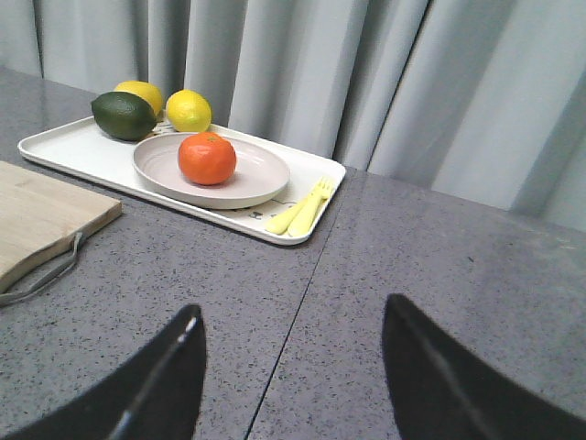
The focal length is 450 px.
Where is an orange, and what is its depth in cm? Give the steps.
Location: (206, 158)
Edges: (178, 158), (235, 158)
Size in pixels = 235 − 178 = 57 px
Physical size ≈ 7.0 cm
Distance from the camera = focal length × physical size / size in pixels = 450 × 7.0 / 57 = 55.3 cm
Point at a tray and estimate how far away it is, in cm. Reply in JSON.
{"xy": [76, 148], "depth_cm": 61.2}
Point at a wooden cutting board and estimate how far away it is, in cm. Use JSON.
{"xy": [43, 210], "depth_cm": 44.0}
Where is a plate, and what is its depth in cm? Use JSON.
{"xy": [261, 174], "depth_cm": 63.2}
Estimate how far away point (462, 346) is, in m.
0.089
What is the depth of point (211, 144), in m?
0.550
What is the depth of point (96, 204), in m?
0.464
